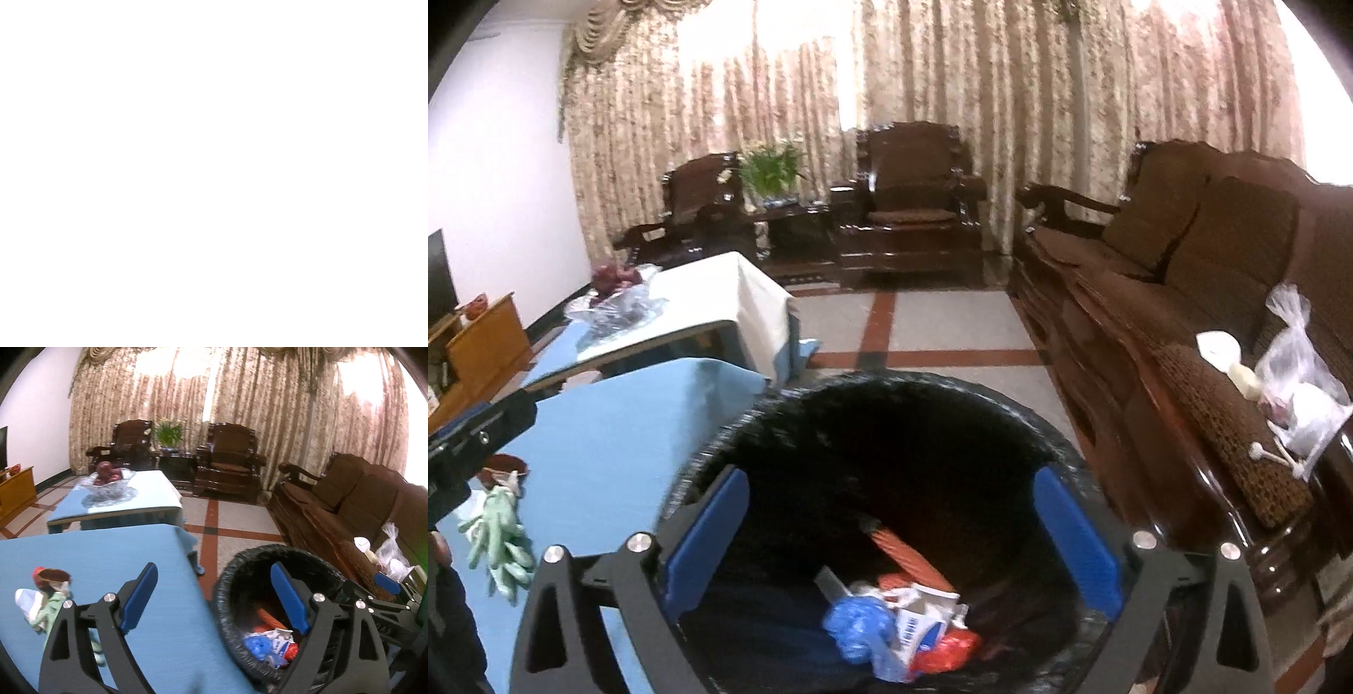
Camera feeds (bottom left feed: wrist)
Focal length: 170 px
- What's the distance to the bin at [267, 550] from the camera position? In feet, please.
- 1.2 feet.
- What's the distance to the blue table at [107, 555] from the camera position? In feet, please.
- 1.1 feet.
- What's the distance to pixel [91, 451] from the camera position? In feet, please.
- 5.6 feet.
- What's the distance to pixel [94, 415] from the camera position? In feet, please.
- 6.8 feet.
- What's the distance to pixel [241, 586] from the camera position? In feet, please.
- 1.1 feet.
